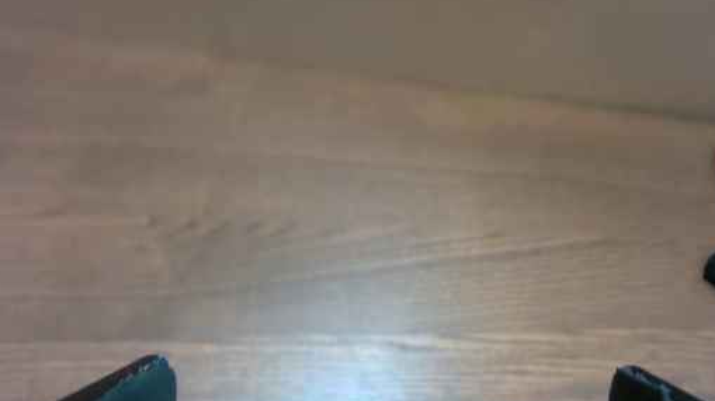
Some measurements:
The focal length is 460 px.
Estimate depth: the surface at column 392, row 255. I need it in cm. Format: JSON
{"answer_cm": 47.4}
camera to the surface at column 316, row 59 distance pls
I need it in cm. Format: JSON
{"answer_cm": 61.7}
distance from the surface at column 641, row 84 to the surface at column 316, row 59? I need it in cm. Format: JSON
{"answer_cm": 50.6}
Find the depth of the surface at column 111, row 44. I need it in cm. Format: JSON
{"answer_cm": 57.0}
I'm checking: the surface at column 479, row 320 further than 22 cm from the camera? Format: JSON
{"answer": true}
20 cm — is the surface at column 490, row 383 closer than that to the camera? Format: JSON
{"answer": false}
